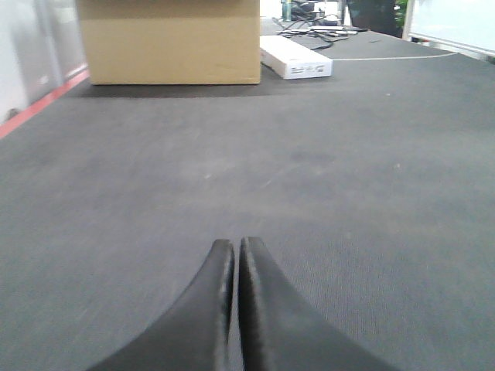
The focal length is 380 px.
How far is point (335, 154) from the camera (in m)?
0.600
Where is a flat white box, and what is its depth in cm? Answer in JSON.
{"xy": [298, 59], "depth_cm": 109.7}
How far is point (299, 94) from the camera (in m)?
0.931
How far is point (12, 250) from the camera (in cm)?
39.3
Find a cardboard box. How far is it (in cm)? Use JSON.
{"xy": [170, 47], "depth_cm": 98.3}
